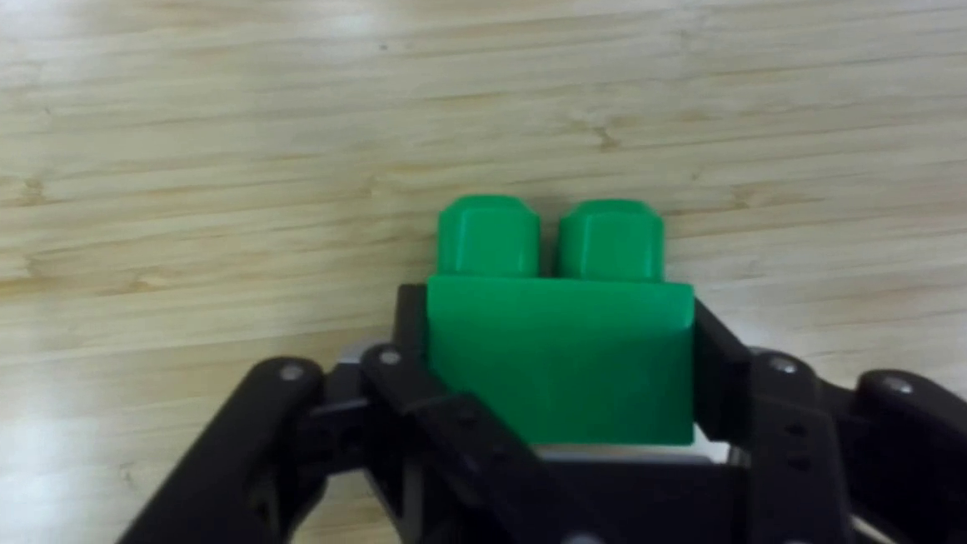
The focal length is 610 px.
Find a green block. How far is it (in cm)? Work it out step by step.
Location: (568, 349)
Endpoints: (428, 318), (692, 322)
Span in pixels = sqrt((692 - 428)^2 + (322 - 318)^2) = 264 px
Actual span: about 6.1 cm
Depth = focal length * actual span / span in pixels = 610 * 6.1 / 264 = 14.1 cm
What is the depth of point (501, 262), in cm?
14.5
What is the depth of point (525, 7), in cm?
17.7
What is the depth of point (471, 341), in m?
0.141
